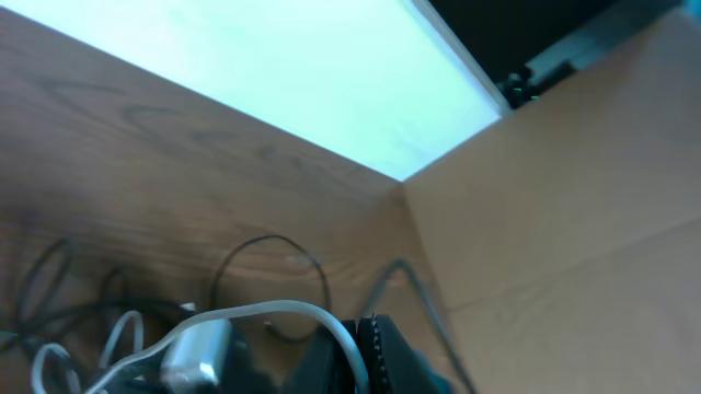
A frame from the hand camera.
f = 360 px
Q1. Is it the surface at column 126, row 224 or the surface at column 405, row 368 that's farther from the camera?
A1. The surface at column 126, row 224 is farther.

Q2. What's the depth to the surface at column 192, row 137? A rough figure will do.
A2. 57 centimetres.

Q3. Based on this photo, what's the distance between the surface at column 126, row 224 and the surface at column 3, row 230? A rough figure will do.
A3. They're about 11 centimetres apart.

Q4. Distance between the surface at column 194, row 329 and the surface at column 278, row 114 please
A rough figure will do.
A4. They're about 59 centimetres apart.

